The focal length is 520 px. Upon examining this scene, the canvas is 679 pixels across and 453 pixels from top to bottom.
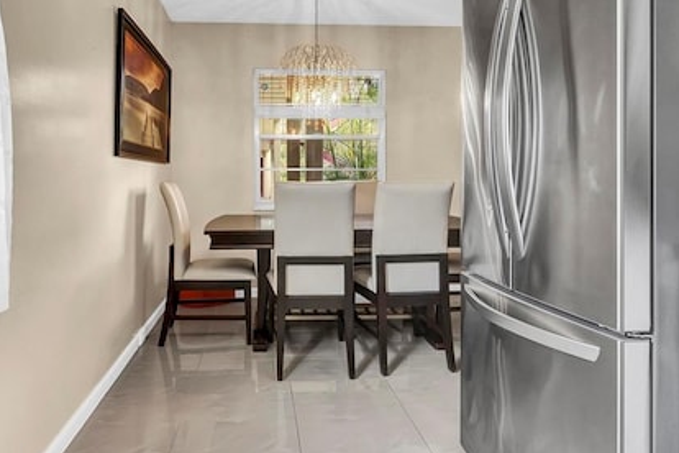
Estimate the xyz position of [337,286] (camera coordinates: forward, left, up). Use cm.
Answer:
(309, 3, -34)

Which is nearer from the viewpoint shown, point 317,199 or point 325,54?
point 317,199

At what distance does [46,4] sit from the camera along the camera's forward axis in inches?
72.2

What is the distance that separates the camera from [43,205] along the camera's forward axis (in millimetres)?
1896

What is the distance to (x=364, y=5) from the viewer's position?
14.4 feet

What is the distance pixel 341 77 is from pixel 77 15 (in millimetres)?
2711

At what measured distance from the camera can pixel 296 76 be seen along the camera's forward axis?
13.4 ft

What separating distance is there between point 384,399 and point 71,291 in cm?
161

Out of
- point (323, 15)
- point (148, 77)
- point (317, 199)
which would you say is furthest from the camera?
point (323, 15)

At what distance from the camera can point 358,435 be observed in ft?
7.87

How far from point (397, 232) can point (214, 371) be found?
4.37 ft

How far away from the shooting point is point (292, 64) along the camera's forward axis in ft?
13.8

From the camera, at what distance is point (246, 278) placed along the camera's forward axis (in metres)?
3.45

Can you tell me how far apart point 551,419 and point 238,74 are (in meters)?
4.13

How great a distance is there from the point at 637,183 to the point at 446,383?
78.2 inches

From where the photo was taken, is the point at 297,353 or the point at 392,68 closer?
the point at 297,353

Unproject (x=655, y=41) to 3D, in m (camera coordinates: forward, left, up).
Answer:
(1.27, -0.73, 0.43)

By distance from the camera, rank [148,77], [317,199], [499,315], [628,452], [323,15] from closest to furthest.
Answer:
1. [628,452]
2. [499,315]
3. [317,199]
4. [148,77]
5. [323,15]

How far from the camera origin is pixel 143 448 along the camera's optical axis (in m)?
2.20

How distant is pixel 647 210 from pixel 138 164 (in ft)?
10.0

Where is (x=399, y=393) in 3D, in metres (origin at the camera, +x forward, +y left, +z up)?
(2.87, -0.30, -0.86)

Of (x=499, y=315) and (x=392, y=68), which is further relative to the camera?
(x=392, y=68)

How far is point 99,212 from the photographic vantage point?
2.61 m
